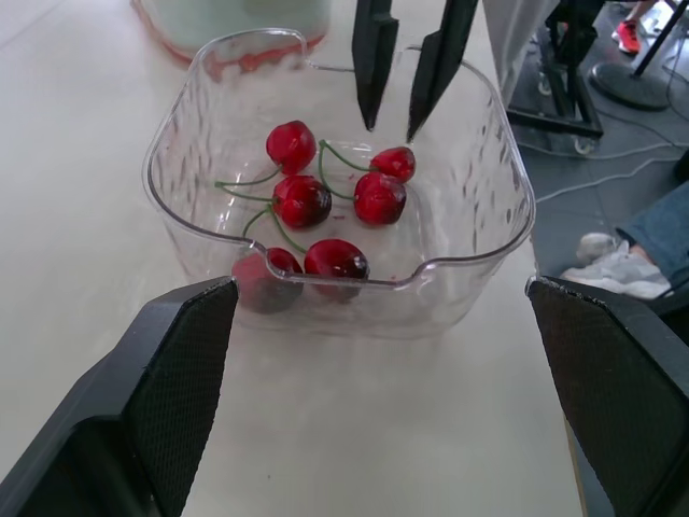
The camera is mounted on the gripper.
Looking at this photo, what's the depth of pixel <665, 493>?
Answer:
Approximately 61 mm.
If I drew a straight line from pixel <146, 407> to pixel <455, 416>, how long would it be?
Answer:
Approximately 151 mm.
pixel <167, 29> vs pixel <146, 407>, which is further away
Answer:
Pixel <167, 29>.
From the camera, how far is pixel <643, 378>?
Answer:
Approximately 63 mm.
